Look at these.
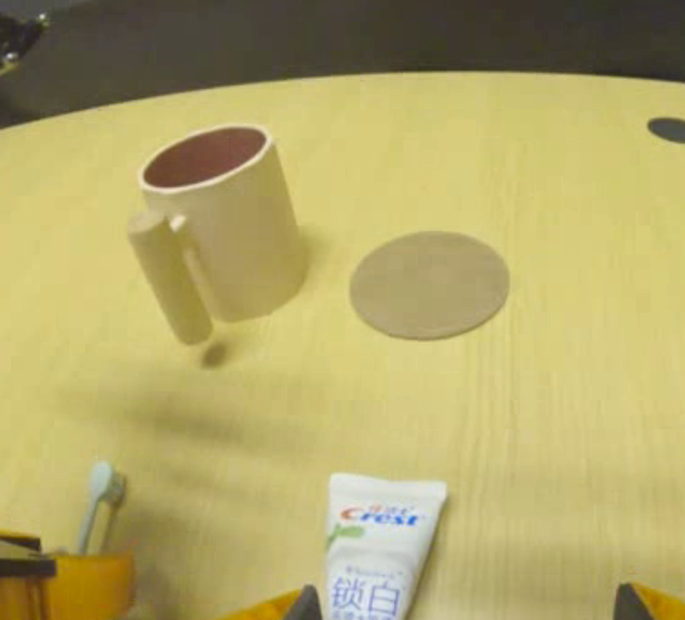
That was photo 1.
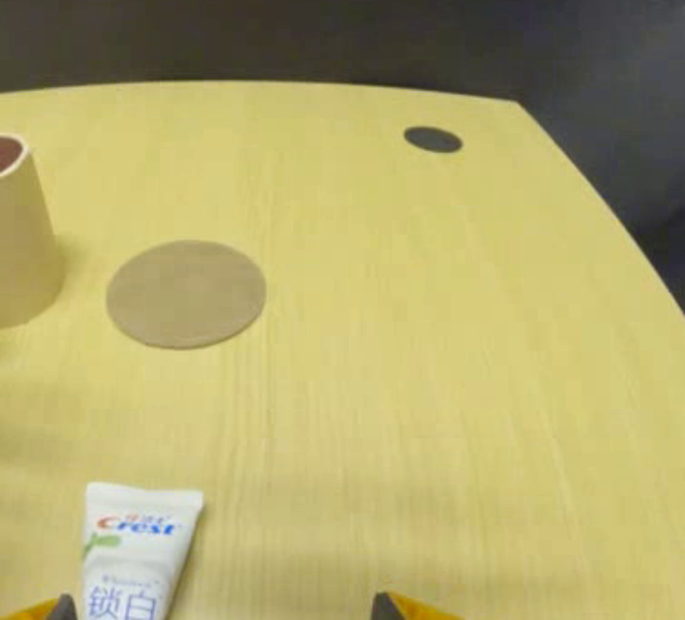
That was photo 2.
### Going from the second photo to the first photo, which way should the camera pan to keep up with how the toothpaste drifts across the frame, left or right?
right

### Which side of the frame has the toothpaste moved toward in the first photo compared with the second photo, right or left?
right

